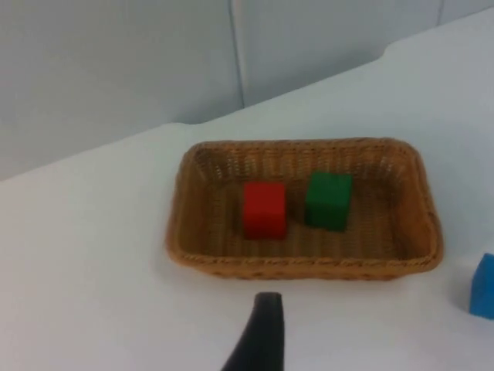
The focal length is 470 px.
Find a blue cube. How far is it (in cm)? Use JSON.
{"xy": [479, 286], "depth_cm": 48.6}
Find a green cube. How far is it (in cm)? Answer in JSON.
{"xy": [328, 195], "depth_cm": 54.3}
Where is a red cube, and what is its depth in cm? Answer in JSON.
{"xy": [265, 205], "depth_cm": 53.9}
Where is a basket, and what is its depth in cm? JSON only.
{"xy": [391, 239], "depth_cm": 56.0}
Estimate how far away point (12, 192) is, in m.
0.67
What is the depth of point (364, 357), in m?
0.48
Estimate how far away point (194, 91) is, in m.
0.73
